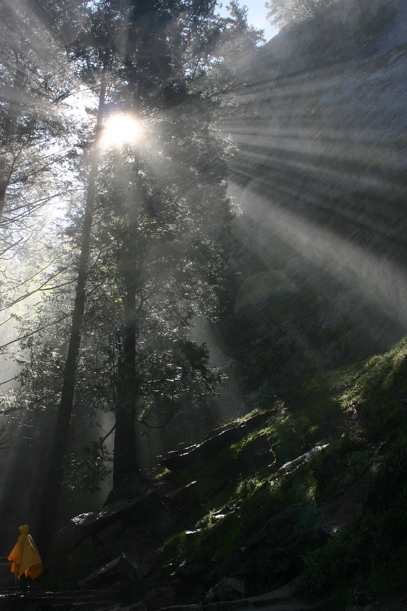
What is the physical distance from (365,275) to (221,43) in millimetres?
9382

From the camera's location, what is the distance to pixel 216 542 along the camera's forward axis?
8.69 meters

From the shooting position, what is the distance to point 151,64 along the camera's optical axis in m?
15.5

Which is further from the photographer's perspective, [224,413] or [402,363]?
[224,413]

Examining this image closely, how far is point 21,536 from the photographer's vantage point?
35.6ft

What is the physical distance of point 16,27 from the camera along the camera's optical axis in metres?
14.8

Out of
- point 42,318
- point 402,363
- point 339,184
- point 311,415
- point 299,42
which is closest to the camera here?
point 402,363

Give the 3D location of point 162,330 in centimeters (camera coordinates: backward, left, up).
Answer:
(-1458, 121, -72)

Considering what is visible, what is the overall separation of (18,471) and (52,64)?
52.5ft

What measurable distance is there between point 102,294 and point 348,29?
91.6 feet

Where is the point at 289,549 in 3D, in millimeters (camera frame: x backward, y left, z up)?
(-6603, -1118, -3181)

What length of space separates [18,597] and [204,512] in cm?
392

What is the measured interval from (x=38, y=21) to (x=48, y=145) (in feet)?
12.0

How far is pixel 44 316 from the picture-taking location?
50.4 ft

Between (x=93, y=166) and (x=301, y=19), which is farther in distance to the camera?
(x=301, y=19)

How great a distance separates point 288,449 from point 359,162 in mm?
16105

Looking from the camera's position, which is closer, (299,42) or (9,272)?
(9,272)

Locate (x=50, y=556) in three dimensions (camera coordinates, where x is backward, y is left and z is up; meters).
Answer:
(-11.63, 3.56, -5.84)

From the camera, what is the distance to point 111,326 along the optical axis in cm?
1381

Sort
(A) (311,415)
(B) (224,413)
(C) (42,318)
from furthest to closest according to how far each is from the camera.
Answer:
1. (B) (224,413)
2. (C) (42,318)
3. (A) (311,415)

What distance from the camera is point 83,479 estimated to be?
11.8m

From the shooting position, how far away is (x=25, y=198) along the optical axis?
18.6 meters

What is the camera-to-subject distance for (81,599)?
9.17 m
